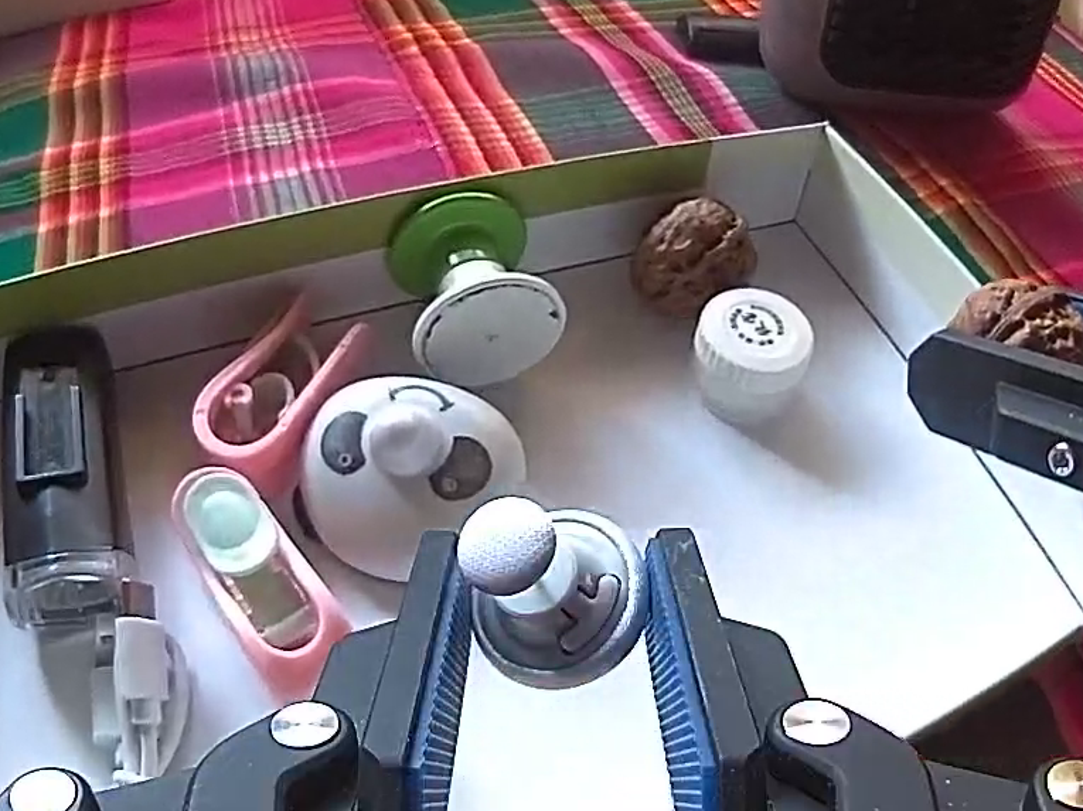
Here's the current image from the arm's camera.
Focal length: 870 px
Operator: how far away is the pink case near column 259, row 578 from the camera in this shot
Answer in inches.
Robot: 5.5in
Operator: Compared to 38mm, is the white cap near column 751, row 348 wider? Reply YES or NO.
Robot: NO
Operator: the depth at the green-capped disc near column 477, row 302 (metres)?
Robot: 0.178m
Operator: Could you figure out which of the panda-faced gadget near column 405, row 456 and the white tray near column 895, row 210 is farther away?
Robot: the white tray
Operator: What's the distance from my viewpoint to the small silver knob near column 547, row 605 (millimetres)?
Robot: 105mm
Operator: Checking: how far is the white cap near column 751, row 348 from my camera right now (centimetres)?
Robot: 18.9cm
